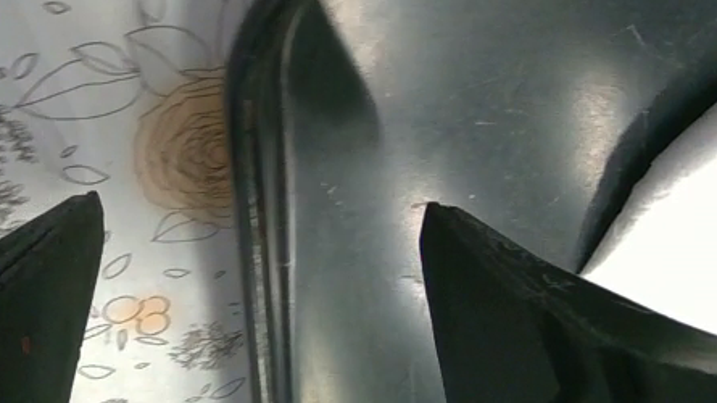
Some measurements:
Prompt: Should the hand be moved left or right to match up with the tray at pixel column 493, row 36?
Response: right

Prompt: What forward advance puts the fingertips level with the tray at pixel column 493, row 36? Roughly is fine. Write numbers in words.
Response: thirty-seven millimetres

